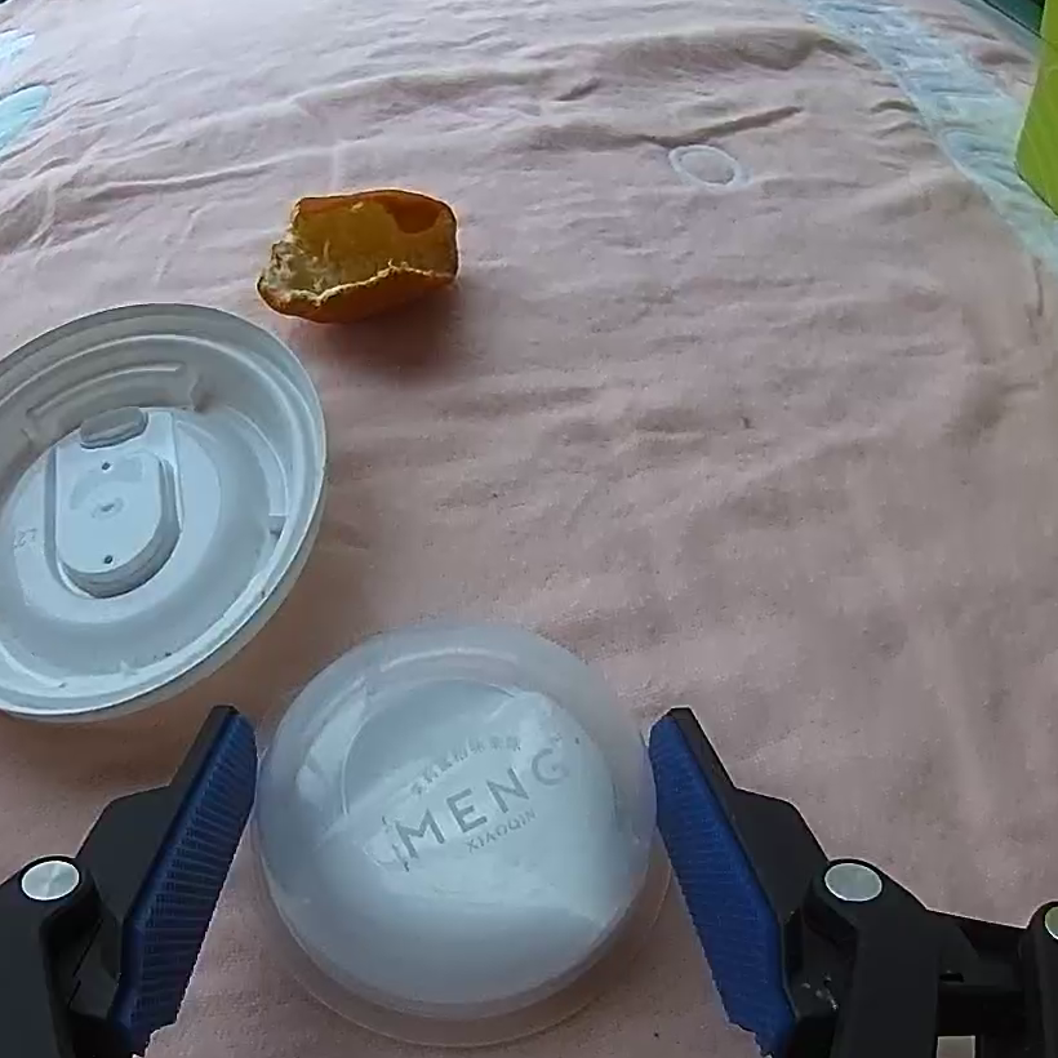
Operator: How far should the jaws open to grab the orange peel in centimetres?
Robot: Approx. 4.7 centimeters
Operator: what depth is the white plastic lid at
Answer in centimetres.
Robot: Approx. 15.4 centimeters
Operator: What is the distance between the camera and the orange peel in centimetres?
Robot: Approx. 18.0 centimeters
